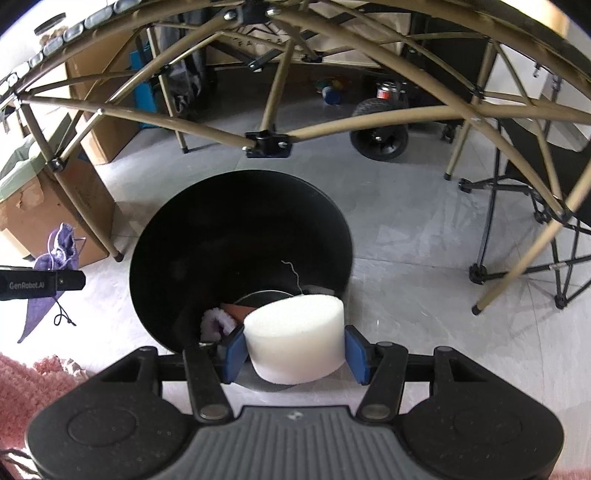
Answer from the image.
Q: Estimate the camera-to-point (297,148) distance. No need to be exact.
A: approximately 30 inches
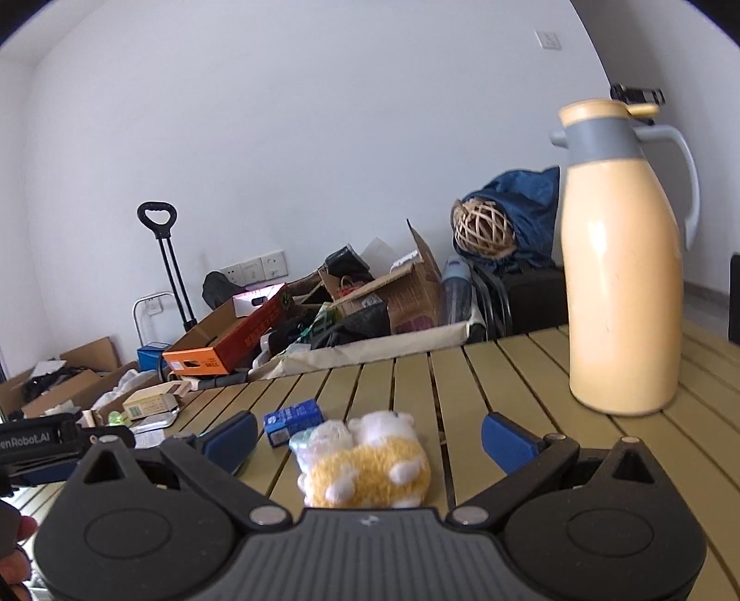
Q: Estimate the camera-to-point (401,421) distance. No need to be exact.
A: approximately 12 inches
